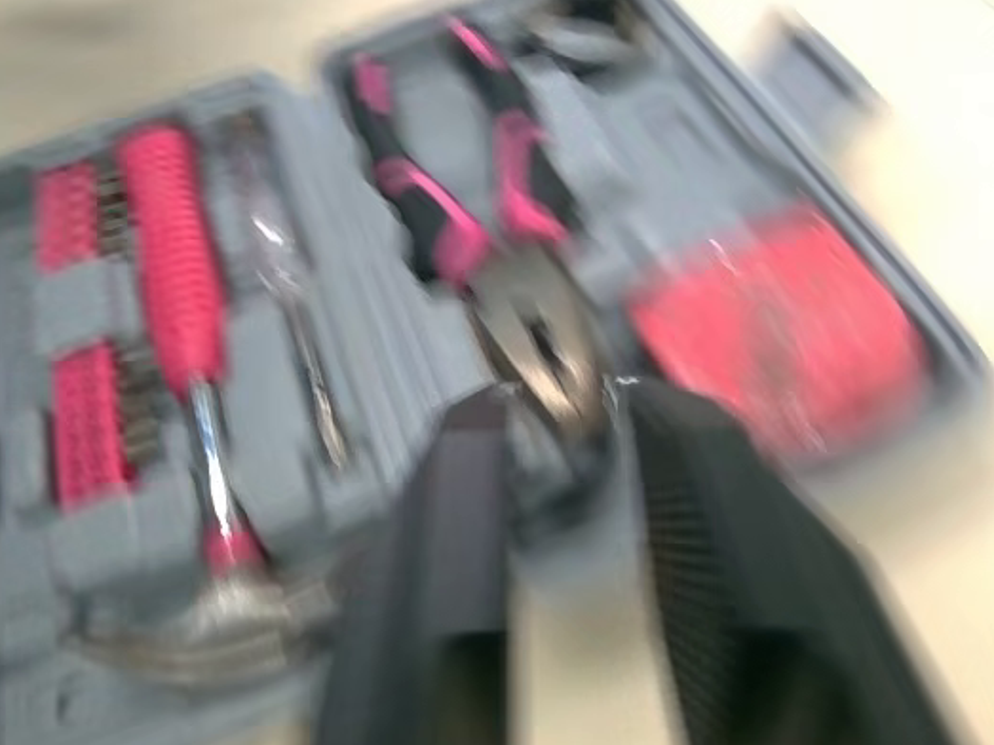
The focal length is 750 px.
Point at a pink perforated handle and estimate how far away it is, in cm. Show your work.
Location: (177, 272)
Edge pixels: (137, 266), (212, 251)
Apparent size = sqrt((212 - 137)^2 + (266 - 251)^2) = 76 px
Physical size: about 2.3 cm
Distance = focal length * physical size / apparent size = 750 * 2.3 / 76 = 22.7 cm
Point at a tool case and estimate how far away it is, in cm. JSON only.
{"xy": [679, 151], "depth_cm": 22.3}
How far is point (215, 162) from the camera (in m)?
0.247
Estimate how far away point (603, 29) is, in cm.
26.1
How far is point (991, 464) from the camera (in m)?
0.168
